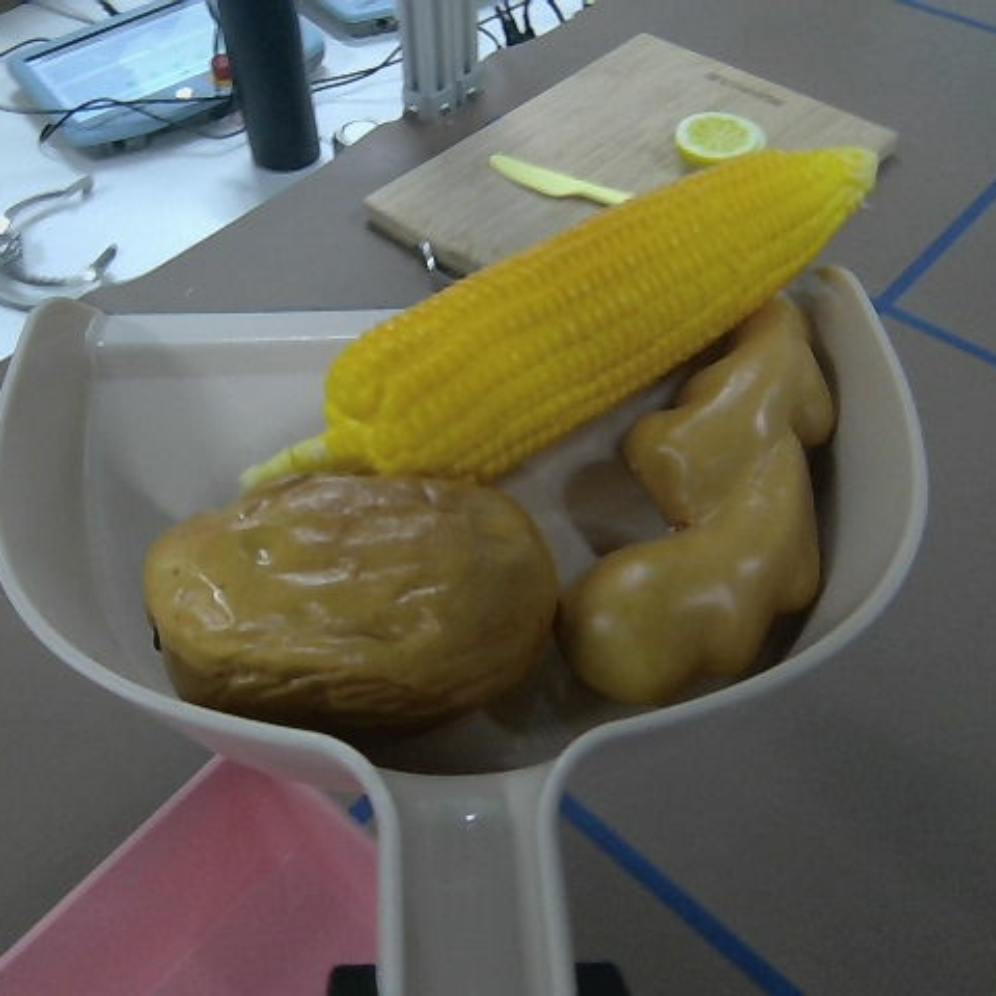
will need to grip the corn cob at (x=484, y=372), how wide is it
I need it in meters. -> It's about 0.041 m across.
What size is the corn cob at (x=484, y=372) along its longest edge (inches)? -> Around 6.2 in long.
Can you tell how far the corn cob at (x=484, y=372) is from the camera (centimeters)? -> About 20.8 cm.
